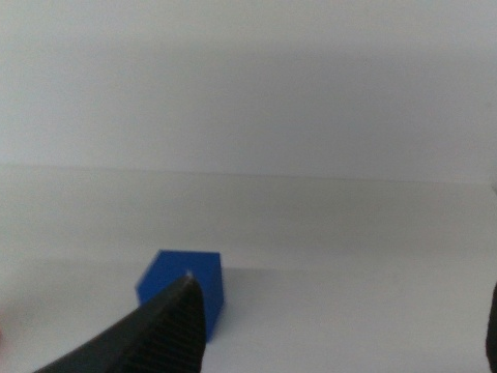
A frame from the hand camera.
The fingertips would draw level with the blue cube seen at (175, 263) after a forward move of 0.230 m.
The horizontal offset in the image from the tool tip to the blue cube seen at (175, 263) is 0.123 m to the left.
